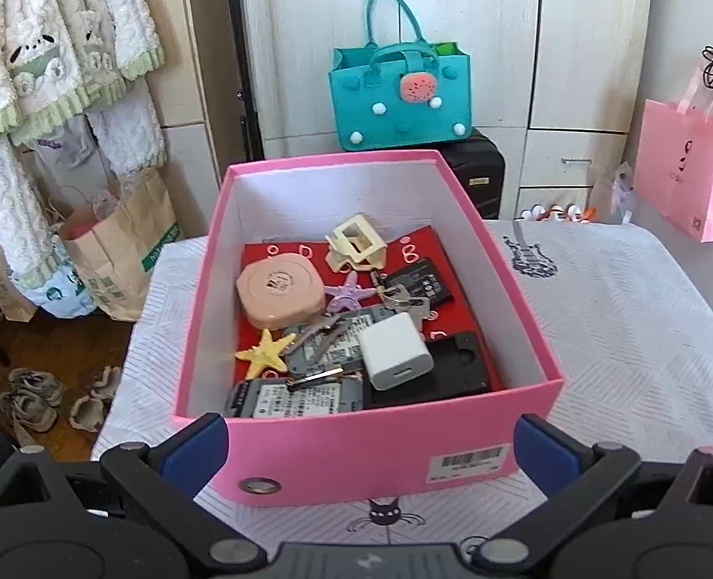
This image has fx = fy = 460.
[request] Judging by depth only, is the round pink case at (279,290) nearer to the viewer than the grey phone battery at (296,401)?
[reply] No.
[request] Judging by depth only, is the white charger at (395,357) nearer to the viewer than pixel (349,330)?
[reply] Yes.
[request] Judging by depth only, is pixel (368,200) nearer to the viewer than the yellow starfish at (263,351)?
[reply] No.
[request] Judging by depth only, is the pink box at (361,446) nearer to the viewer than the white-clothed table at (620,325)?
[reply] Yes.
